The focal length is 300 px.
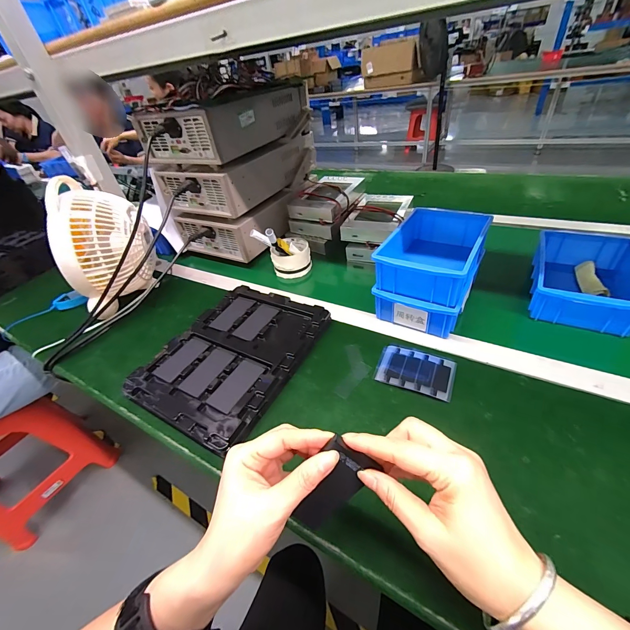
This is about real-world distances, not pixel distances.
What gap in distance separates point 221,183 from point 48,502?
1223 millimetres

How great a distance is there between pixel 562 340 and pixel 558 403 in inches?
8.91

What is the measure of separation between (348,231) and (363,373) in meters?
0.35

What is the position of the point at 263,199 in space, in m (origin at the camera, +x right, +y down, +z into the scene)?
(-0.120, -0.268, 0.705)

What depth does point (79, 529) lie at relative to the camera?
1.09 m

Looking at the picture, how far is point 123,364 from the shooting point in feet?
1.72

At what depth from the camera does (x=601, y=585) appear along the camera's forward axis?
0.842 feet

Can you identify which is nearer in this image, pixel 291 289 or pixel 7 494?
pixel 291 289

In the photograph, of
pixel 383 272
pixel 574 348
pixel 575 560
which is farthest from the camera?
pixel 574 348

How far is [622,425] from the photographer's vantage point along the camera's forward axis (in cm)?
35.4

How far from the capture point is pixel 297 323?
518 millimetres

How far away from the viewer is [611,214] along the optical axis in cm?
75.8

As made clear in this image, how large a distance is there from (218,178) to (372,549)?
646 mm

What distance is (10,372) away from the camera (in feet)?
2.61

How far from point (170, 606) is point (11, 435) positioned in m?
1.47

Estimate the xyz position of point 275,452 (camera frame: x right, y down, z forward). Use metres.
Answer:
(-0.031, 0.107, 0.238)

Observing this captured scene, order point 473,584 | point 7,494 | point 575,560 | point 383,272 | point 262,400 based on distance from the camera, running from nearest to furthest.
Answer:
1. point 473,584
2. point 575,560
3. point 262,400
4. point 383,272
5. point 7,494

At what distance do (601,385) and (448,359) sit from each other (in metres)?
0.19

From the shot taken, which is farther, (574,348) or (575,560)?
(574,348)

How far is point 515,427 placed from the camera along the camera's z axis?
14.31 inches

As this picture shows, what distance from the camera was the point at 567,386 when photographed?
15.64 inches

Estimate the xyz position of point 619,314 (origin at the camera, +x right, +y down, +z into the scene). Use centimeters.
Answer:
(42.9, 0.0, 42.9)

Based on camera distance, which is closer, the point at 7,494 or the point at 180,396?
the point at 180,396
